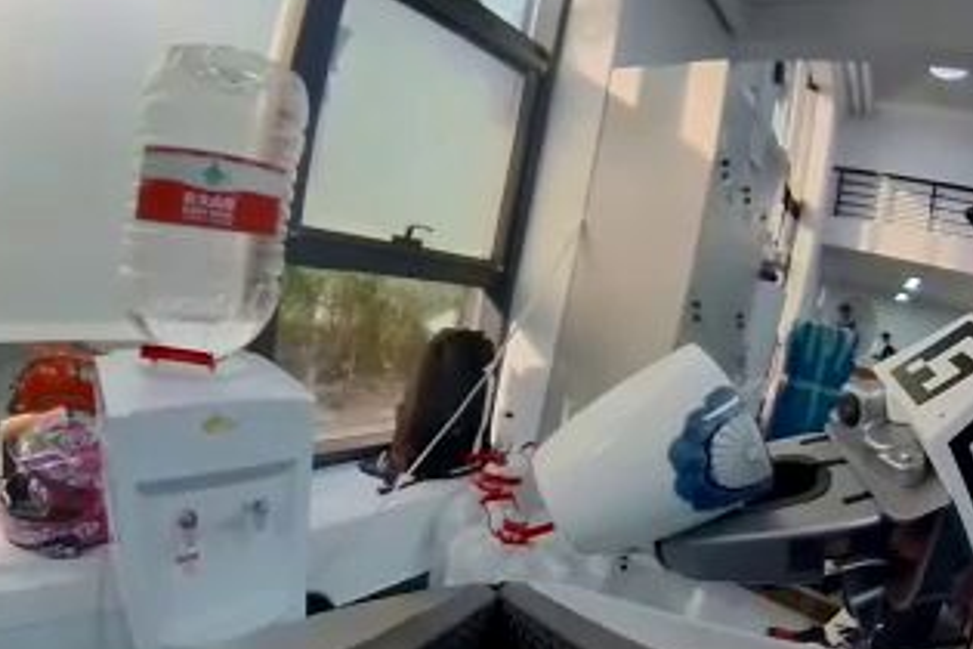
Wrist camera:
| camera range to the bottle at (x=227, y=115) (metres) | 0.537 |
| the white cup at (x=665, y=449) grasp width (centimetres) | 7.1 |
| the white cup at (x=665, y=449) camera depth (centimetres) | 18.4 |
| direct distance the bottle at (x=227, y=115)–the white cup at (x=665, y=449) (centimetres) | 66.3 |
